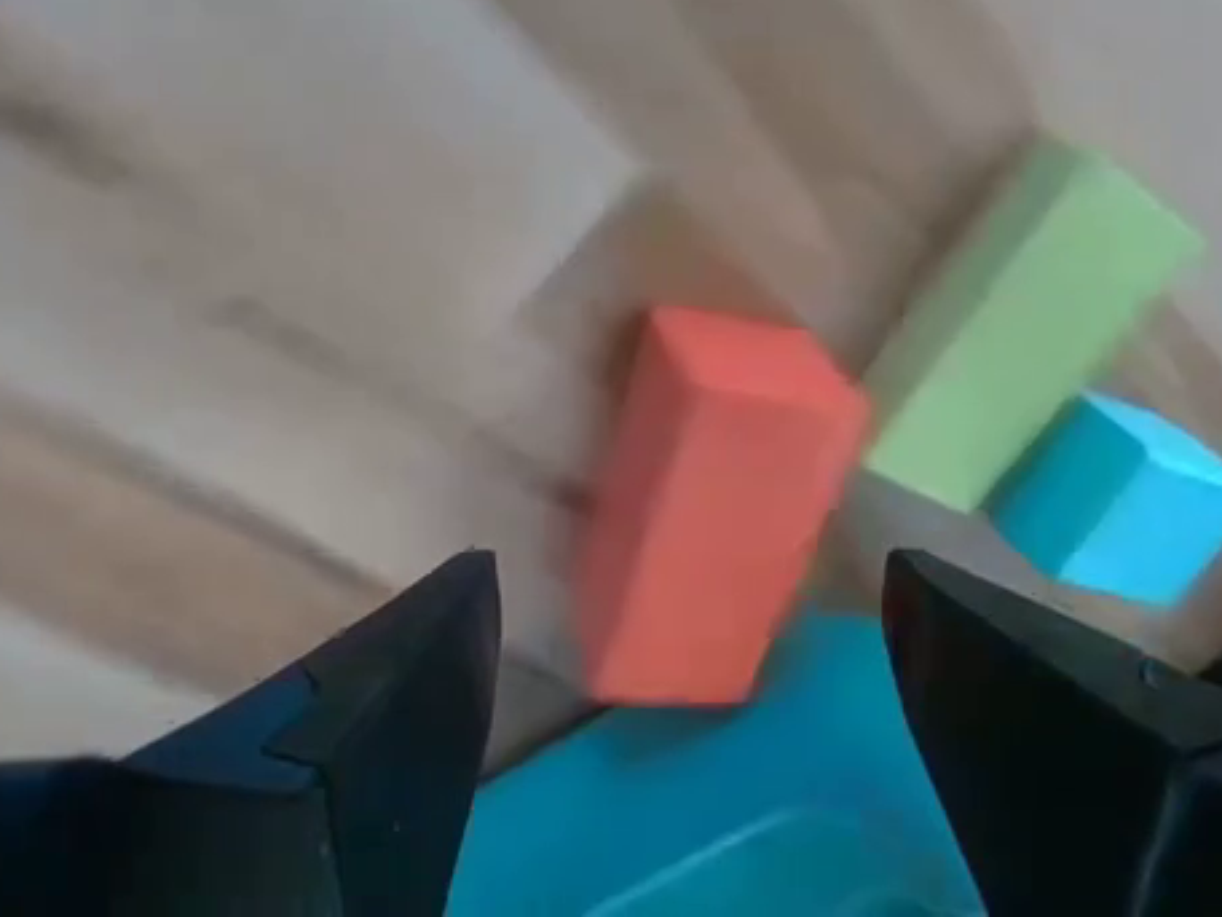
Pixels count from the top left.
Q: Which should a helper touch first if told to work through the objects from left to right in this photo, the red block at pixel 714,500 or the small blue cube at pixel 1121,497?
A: The red block
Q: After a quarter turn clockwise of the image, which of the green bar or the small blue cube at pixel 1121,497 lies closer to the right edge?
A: The green bar
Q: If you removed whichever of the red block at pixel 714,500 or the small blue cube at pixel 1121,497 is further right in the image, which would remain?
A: The red block
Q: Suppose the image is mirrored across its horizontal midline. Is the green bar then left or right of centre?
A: Right
